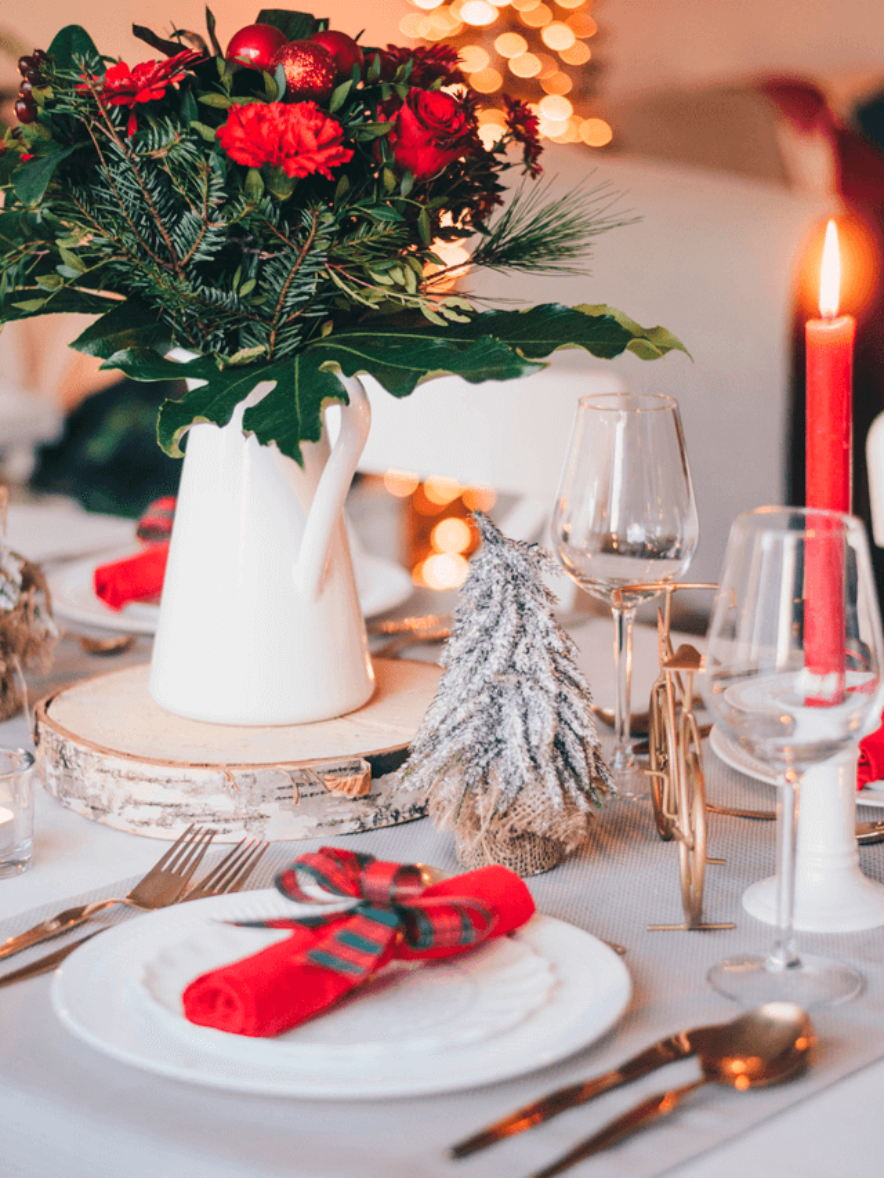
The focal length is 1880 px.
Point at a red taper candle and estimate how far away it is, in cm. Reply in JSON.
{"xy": [829, 470], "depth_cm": 94.4}
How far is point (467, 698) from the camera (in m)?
1.013
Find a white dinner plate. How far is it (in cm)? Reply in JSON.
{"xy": [372, 1059], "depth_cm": 81.8}
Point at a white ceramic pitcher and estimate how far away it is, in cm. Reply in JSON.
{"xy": [263, 579], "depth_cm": 113.6}
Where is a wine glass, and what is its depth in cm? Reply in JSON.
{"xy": [625, 525], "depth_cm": 110.3}
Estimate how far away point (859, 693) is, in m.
0.862
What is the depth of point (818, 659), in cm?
85.1
